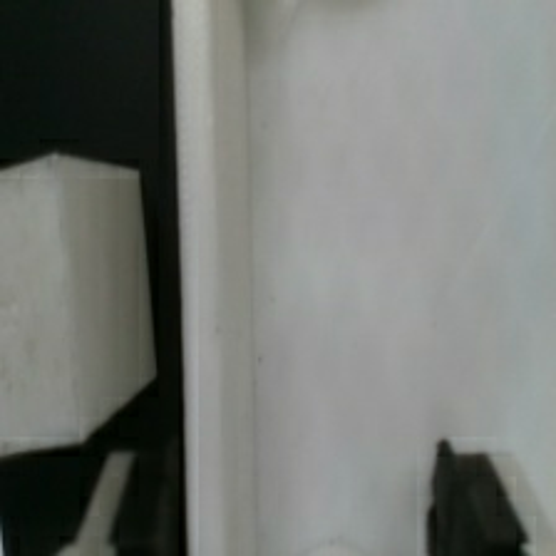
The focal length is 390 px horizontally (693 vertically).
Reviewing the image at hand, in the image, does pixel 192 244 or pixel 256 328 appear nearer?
pixel 192 244

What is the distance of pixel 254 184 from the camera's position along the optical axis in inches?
3.69

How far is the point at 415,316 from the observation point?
0.089 metres

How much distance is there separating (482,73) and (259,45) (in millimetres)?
49

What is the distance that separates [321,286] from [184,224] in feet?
0.122

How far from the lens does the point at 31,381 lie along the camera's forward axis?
0.242ft

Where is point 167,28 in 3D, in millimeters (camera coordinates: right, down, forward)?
(-28, -34, 97)

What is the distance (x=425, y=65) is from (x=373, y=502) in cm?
5.7

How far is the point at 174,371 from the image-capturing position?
0.330ft

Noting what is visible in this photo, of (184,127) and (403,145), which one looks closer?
(184,127)

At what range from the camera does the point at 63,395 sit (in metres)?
0.073

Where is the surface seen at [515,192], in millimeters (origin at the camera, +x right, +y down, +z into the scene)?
(50, -10, 85)

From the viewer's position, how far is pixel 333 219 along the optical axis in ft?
0.299

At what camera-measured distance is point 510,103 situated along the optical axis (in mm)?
84

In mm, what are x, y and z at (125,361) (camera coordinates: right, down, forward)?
(-35, 11, 88)

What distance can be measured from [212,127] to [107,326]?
3.6 centimetres

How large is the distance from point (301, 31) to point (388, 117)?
0.023 meters

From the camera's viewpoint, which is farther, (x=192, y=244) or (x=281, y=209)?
(x=281, y=209)

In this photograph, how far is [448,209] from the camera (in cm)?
8.7

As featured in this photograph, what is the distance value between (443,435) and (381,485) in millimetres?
15

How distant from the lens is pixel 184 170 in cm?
6.6
